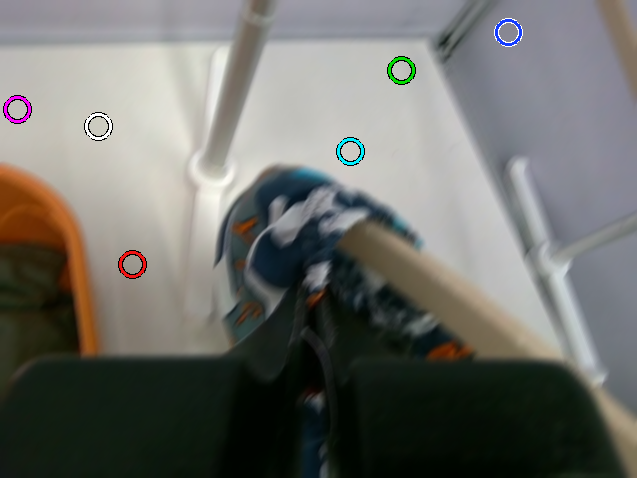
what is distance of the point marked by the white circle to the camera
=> 18.2 inches.
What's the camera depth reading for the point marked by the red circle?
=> 16.7 inches.
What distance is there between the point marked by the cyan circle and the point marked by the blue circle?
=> 14.1 inches.
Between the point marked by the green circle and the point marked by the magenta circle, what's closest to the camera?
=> The point marked by the magenta circle.
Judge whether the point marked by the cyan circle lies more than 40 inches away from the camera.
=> No.
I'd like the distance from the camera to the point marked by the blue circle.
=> 25.4 inches.
